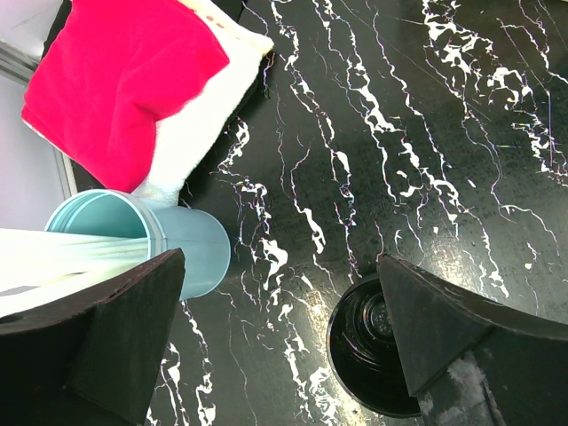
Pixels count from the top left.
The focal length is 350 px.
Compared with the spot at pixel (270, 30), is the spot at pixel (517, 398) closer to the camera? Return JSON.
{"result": true}
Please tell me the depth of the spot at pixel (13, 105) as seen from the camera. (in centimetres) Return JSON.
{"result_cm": 49.7}
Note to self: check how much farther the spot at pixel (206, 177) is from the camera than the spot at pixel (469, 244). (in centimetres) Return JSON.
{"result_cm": 7.7}
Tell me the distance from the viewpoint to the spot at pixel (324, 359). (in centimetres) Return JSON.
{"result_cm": 37.1}
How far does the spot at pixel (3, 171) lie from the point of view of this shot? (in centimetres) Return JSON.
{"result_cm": 44.8}
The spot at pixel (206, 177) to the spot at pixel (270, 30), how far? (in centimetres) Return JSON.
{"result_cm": 19.8}
